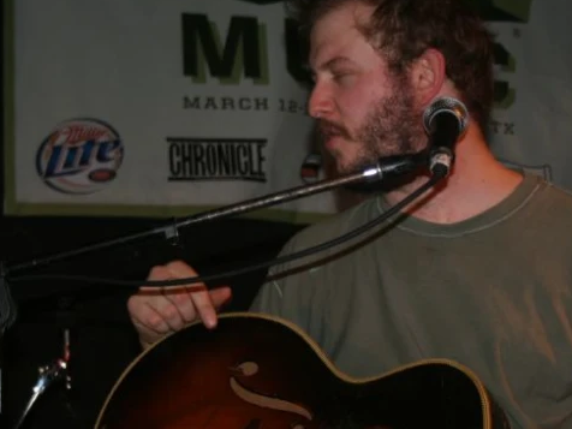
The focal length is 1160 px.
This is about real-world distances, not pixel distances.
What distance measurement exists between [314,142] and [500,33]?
849mm

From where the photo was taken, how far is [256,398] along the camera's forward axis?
96.1 inches

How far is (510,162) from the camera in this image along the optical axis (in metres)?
4.09

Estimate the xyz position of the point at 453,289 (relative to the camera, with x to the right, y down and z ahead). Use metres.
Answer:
(0.38, 0.17, 2.59)

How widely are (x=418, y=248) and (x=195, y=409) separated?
0.63 metres

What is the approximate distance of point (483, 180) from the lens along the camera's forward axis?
8.77 ft

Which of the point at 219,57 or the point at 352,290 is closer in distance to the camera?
the point at 352,290

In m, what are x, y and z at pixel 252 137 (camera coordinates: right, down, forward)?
(-0.11, -0.25, 3.76)

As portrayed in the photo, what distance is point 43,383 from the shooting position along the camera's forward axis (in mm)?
2539

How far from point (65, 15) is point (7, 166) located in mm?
493

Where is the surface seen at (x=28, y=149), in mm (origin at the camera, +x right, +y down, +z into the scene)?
(-770, -195, 3538)

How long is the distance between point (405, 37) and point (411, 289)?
0.60 meters

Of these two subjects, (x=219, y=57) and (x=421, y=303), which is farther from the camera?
(x=219, y=57)

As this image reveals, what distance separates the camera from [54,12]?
3.58 meters

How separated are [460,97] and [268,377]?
89 cm

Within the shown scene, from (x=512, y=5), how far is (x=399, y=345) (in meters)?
1.93

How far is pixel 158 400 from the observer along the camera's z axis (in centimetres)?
250

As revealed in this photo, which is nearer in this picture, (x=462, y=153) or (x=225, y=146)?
(x=462, y=153)

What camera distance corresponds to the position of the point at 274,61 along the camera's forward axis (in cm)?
381

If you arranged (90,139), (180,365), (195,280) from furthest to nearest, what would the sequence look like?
(90,139) > (180,365) > (195,280)

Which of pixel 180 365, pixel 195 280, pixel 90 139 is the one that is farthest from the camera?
pixel 90 139

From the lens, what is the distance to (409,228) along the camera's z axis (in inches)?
107

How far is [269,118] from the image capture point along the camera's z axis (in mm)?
3781
